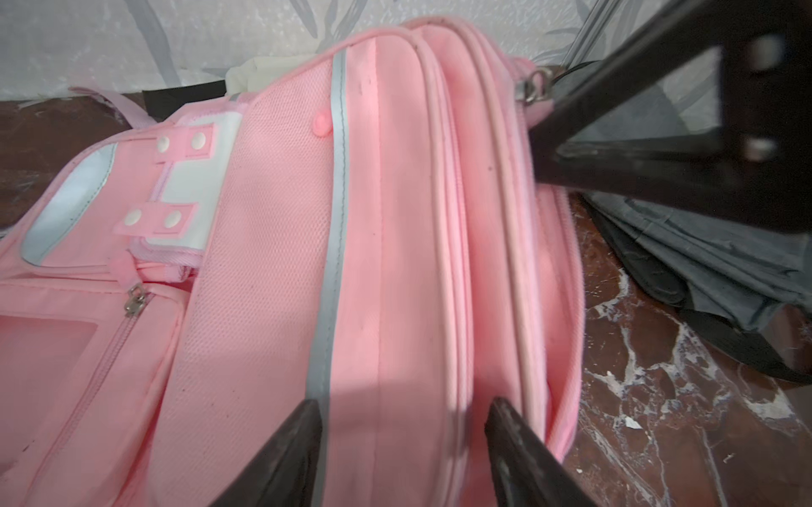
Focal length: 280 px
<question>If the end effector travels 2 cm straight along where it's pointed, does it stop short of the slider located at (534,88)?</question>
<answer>Yep</answer>
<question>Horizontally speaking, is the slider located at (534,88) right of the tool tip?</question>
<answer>Yep</answer>
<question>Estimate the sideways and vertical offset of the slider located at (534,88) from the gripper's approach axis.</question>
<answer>4.7 cm to the right / 9.1 cm up</answer>
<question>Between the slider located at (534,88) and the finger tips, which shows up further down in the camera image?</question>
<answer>The finger tips</answer>
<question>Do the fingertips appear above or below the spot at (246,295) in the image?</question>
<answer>Below</answer>
